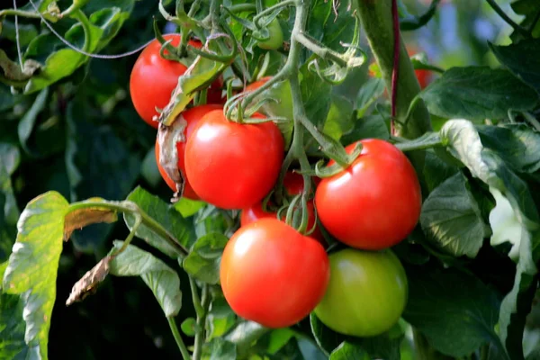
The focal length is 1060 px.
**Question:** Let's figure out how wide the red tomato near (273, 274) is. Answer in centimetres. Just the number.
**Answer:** 6.4

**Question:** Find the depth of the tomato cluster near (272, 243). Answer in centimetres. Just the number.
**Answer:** 62.0

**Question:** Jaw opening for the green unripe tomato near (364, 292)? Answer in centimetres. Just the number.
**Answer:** 6.0

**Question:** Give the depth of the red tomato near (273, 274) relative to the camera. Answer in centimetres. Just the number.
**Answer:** 61.9

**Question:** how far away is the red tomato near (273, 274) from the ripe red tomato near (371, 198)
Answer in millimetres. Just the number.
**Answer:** 73

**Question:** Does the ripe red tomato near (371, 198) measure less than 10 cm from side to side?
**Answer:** Yes

